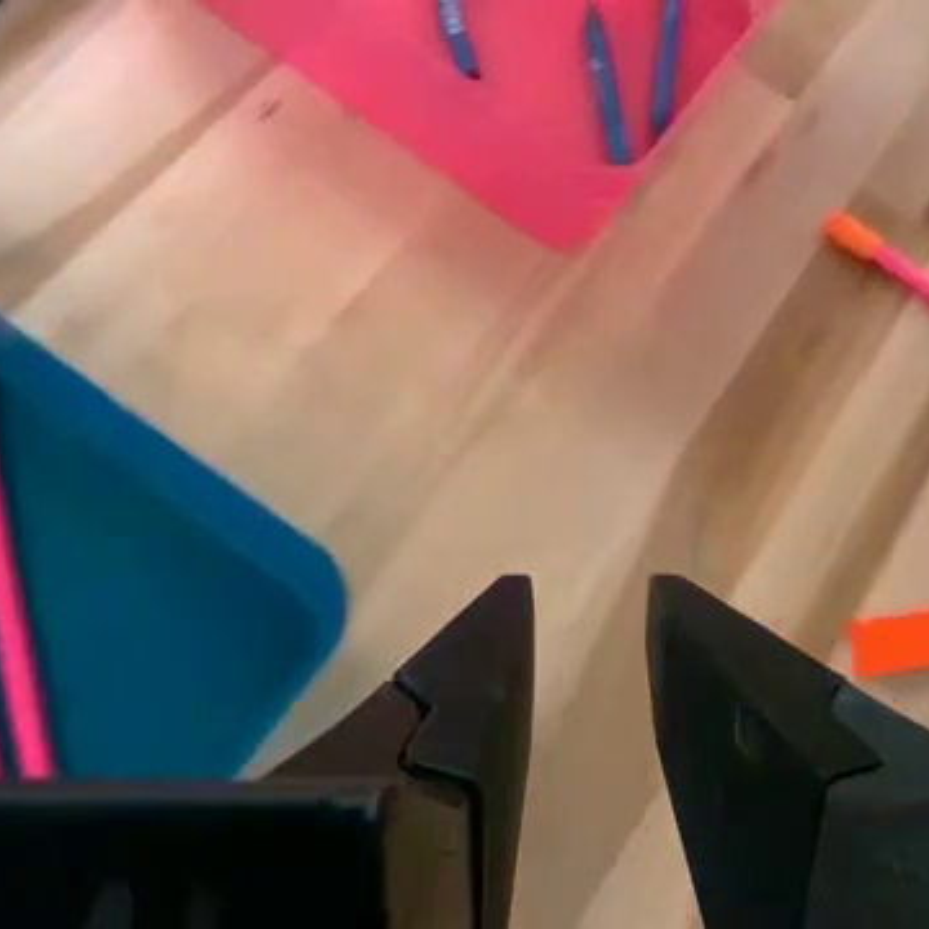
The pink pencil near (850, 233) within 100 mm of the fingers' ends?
no
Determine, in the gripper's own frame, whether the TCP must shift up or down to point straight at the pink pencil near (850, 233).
up
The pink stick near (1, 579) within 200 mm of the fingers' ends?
no
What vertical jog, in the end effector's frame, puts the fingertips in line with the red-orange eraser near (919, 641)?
down: 112 mm
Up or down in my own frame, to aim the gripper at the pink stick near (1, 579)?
down
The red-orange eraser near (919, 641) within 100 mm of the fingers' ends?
no
